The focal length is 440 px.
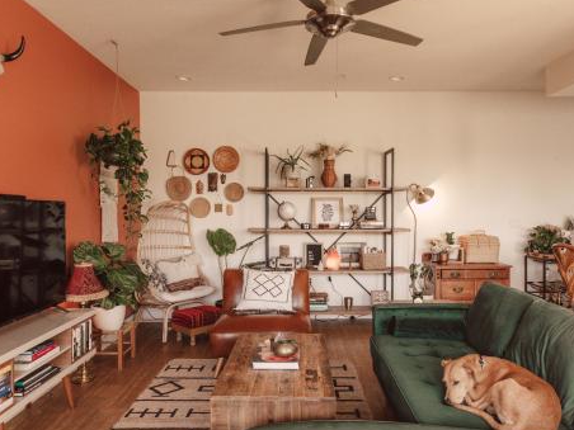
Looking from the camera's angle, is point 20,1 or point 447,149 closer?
point 20,1

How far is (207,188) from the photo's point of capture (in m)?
5.38

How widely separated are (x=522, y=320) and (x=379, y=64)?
9.31 feet

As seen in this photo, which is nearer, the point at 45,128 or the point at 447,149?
the point at 45,128

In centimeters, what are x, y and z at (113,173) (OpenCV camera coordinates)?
(-166, -40, 421)

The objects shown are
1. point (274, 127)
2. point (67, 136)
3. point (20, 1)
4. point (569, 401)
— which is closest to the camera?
point (569, 401)

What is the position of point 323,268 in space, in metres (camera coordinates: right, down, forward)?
(0.42, 0.62, 5.01)

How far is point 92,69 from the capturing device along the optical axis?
13.5 feet

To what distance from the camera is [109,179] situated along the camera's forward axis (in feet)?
13.7

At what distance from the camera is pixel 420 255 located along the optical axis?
5.41m

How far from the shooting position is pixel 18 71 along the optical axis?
3.01 meters

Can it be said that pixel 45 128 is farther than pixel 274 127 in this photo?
No

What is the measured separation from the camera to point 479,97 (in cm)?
541

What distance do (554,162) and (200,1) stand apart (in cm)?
463

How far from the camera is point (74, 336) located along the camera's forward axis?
3.00 m

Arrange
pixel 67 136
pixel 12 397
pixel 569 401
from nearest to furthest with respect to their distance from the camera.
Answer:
1. pixel 569 401
2. pixel 12 397
3. pixel 67 136

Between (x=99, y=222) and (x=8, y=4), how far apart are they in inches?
78.5

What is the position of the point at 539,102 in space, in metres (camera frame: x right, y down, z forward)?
(3.12, -1.39, 5.40)

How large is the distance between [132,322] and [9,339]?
1.62 metres

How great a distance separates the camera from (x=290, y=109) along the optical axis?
17.7 ft

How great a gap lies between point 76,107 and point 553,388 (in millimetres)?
3909

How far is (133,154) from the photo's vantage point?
398 cm

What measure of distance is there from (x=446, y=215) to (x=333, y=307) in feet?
5.99
